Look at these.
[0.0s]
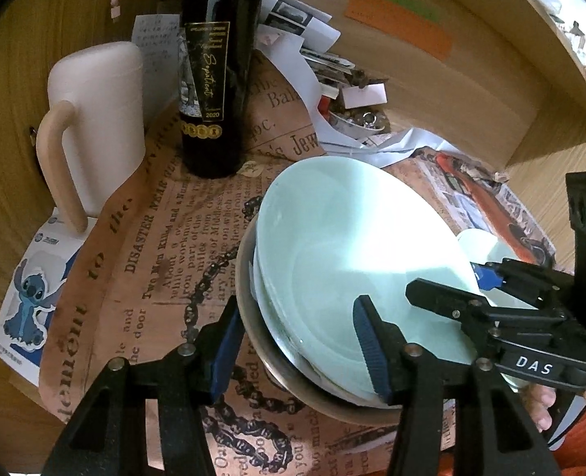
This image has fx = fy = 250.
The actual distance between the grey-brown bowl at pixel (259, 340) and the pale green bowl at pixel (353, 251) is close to 4 in.
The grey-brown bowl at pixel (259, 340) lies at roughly 4 in from the camera.
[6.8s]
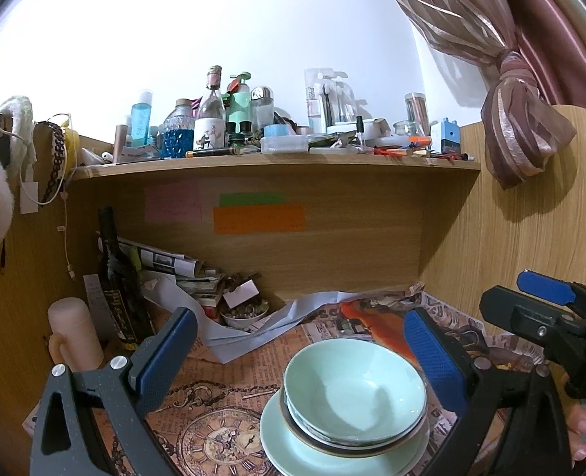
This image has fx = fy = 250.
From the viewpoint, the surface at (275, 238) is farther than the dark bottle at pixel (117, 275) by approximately 10 in.
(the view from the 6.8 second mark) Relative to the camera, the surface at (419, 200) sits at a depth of 24 in.
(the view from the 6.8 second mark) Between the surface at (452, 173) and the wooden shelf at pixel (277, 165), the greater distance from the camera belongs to the surface at (452, 173).
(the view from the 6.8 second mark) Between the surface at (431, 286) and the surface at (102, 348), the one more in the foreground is the surface at (102, 348).
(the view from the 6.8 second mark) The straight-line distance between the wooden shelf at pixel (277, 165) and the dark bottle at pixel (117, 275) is 12 in.
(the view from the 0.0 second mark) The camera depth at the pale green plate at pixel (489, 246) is 9 in.
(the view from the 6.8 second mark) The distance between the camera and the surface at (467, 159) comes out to 15 in.
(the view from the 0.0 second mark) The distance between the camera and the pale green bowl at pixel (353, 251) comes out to 7 in.
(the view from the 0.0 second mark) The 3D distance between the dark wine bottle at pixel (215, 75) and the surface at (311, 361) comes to 8 in.
